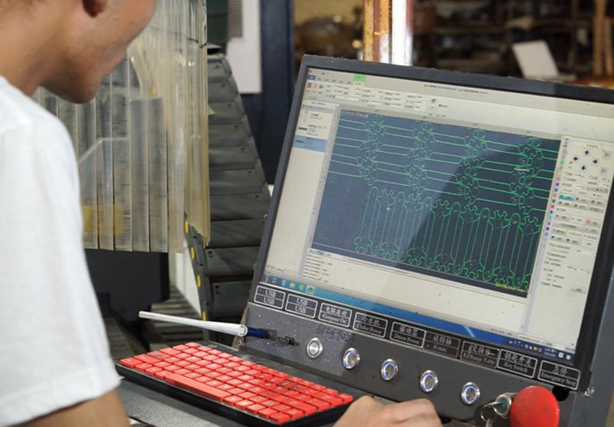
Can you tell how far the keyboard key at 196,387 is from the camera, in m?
1.82 meters.
